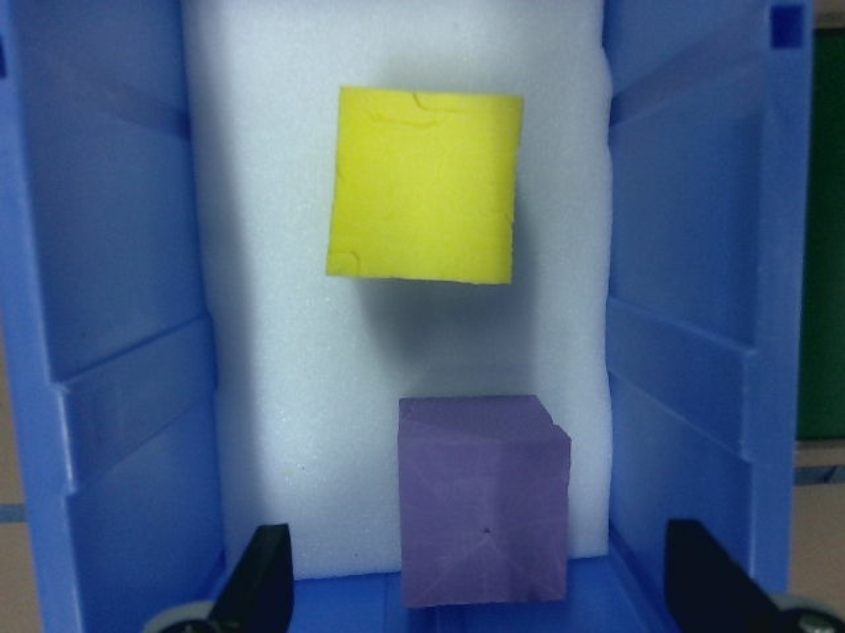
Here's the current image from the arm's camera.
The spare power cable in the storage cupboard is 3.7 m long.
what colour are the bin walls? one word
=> blue
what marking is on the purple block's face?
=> small dark dot with faint lines
1 in of clearance, enough for the purple block at (483, 500)?
=> No
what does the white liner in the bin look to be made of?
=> foam
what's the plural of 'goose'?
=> geese
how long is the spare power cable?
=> 3.7 m
